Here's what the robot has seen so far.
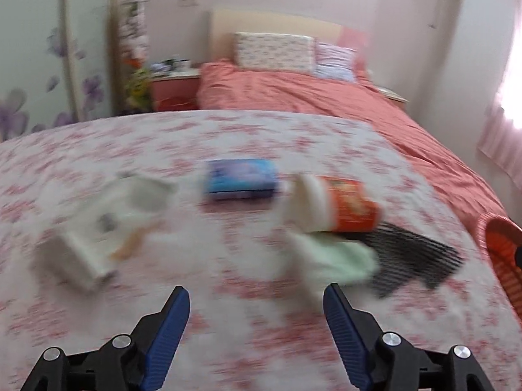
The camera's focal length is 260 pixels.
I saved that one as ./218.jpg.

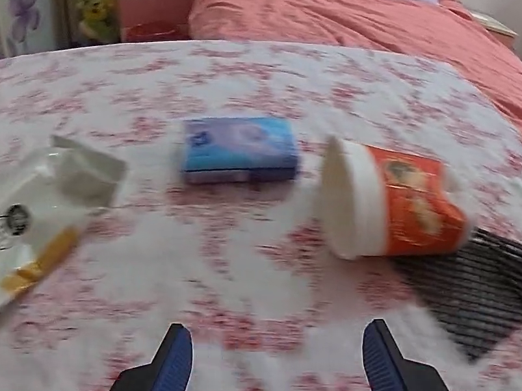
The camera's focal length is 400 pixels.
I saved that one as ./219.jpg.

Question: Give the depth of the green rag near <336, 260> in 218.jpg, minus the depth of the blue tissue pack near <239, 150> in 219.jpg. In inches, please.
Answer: -2.3 inches.

